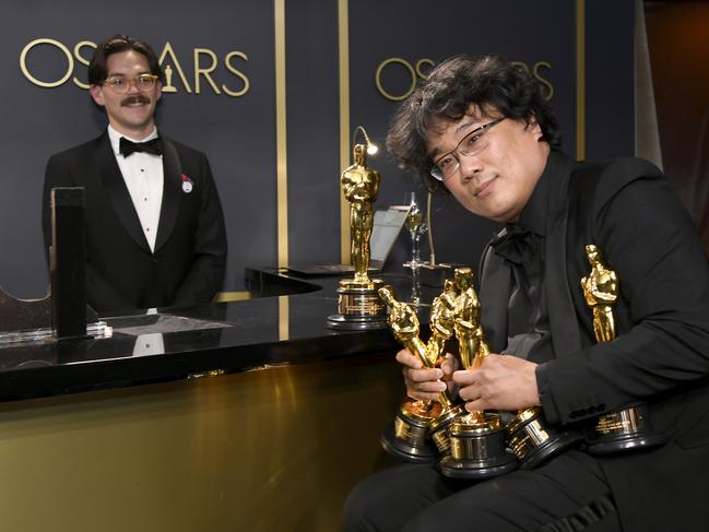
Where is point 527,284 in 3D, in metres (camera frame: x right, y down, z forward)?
(0.40, 0.04, 1.95)

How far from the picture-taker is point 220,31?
170 inches

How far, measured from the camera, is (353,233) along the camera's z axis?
2.16m

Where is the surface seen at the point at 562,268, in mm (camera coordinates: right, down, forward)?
(435, 5, 1767)

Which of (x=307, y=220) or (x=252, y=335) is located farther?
(x=307, y=220)

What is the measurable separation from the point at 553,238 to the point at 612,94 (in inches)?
153

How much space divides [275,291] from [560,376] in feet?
8.35

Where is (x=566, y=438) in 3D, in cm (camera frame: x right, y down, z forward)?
(42, 34, 168)

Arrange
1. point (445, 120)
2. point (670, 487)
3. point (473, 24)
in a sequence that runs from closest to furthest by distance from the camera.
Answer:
point (670, 487)
point (445, 120)
point (473, 24)

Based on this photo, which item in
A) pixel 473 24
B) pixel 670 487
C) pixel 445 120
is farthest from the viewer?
pixel 473 24

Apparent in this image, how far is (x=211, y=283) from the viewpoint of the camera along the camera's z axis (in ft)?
12.9

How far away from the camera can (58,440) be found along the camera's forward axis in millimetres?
1801

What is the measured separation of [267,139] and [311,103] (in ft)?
1.04

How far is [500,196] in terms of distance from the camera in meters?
1.90

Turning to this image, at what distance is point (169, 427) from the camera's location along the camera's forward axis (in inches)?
76.6

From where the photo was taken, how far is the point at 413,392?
195 centimetres

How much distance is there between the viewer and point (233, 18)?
171 inches

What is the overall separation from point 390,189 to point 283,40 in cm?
99

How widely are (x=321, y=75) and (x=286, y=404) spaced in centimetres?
278

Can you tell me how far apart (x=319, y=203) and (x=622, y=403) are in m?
3.12

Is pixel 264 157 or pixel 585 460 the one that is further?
pixel 264 157

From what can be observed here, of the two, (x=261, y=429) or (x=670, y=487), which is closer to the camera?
(x=670, y=487)

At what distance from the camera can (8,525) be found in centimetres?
176
